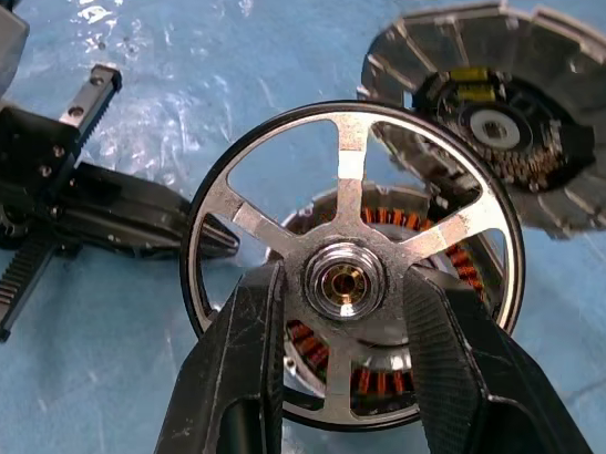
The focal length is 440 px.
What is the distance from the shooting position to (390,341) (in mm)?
109

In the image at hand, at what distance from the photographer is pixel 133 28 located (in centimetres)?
31.8

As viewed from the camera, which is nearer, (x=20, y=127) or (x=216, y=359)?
(x=216, y=359)

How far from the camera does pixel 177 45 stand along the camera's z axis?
30.4 centimetres

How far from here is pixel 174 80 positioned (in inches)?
11.23

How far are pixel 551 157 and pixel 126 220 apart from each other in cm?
15.3

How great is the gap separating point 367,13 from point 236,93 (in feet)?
0.376

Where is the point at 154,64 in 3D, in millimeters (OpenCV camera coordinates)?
(-100, -110, 295)

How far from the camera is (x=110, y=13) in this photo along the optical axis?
0.330 metres

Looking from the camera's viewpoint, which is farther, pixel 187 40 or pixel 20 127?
pixel 187 40

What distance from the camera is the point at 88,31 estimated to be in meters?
0.320

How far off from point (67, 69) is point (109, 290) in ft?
0.591

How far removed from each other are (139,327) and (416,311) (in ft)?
0.491

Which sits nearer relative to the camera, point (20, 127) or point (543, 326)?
point (20, 127)

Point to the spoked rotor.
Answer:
(339, 160)

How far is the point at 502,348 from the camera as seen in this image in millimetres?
69

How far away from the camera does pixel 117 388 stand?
18.4cm

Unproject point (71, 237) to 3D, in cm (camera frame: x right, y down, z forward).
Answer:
(-9.8, 0.5, 18.4)
